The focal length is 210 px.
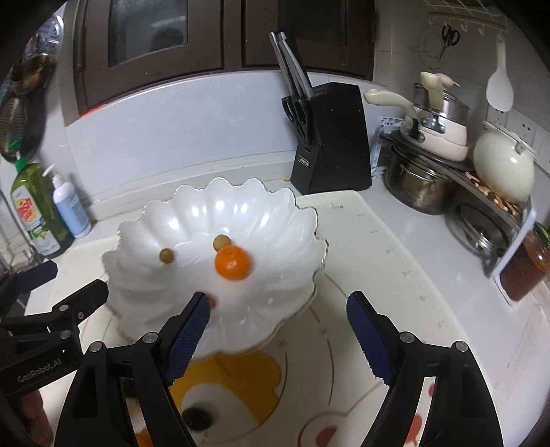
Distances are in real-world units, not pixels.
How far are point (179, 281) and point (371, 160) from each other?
48.8 centimetres

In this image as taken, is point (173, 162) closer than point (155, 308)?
No

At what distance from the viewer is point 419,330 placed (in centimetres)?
20.9

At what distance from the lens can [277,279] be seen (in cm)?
26.3

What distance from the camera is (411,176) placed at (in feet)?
1.212

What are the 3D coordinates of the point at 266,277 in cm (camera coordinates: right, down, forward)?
(-1.4, 5.3, 27.0)

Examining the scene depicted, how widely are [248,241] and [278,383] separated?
0.672 ft

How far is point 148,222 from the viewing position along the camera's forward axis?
289 mm

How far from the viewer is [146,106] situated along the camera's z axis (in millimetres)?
292

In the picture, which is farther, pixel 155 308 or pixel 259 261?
pixel 259 261

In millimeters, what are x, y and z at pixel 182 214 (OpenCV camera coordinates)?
(-158, -36, 323)

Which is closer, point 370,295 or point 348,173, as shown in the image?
point 370,295

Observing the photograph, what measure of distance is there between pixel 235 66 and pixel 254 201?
1.054 feet

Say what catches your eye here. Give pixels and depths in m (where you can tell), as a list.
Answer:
- jar (529, 265)
- black knife block (330, 138): 0.336 m
- orange tangerine (233, 263): 0.246 m
- rack (445, 169): 0.295 m

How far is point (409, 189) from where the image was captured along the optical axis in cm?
38.9

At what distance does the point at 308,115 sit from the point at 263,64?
210mm

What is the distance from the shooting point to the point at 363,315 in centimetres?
9.1

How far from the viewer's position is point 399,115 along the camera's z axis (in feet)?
1.326
